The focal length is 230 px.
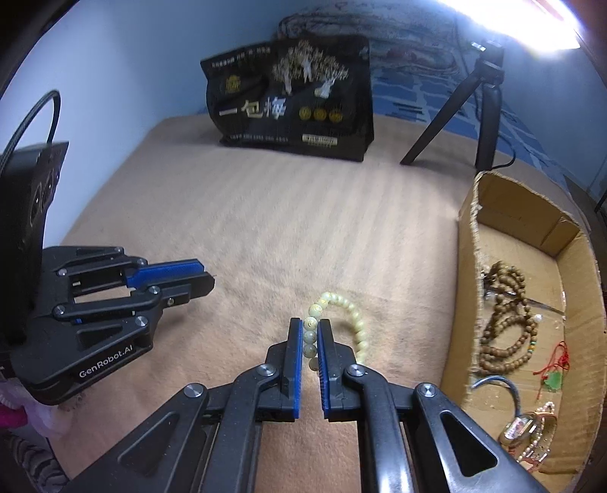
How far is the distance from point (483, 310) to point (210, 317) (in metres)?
0.229

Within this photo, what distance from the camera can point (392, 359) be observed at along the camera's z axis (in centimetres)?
14.8

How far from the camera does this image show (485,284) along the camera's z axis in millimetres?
158

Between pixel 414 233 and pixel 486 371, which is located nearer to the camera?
pixel 486 371

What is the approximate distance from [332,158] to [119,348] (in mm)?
291

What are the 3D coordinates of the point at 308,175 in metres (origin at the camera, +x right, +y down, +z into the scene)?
(0.003, -0.104, 0.262)

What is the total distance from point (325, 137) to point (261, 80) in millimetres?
121

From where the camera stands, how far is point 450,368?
121 mm

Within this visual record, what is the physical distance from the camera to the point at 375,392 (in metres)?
0.067

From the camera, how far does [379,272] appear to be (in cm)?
18.6

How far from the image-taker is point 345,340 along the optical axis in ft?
0.529

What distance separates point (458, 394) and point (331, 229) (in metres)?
0.171

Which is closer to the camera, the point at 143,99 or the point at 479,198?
the point at 479,198

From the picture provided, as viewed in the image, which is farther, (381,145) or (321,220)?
(381,145)

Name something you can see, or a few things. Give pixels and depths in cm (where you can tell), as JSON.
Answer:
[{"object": "watch", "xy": [522, 430]}, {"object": "pale green bead bracelet", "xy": [355, 317]}, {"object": "cardboard box", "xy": [469, 266], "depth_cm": 13.5}]

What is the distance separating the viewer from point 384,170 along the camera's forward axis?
0.839 feet

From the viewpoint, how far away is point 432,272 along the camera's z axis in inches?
7.09

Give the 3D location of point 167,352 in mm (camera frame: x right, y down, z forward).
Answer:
(-120, 78, 166)
